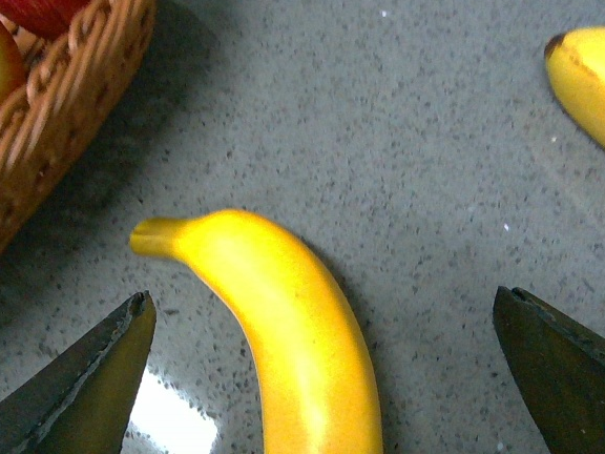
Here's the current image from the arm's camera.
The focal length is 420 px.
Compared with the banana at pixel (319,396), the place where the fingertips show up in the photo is higher.
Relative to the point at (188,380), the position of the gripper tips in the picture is higher.
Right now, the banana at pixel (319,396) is 3.7 cm from the gripper tips.
